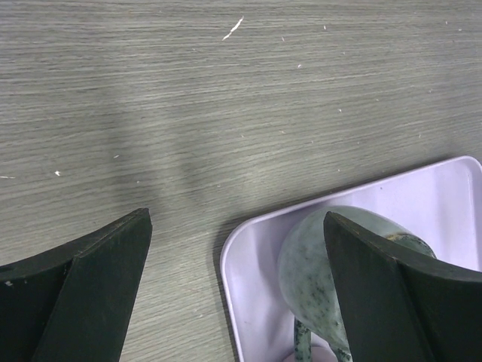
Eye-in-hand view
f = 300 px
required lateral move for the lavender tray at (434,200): right
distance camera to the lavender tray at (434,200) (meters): 0.309
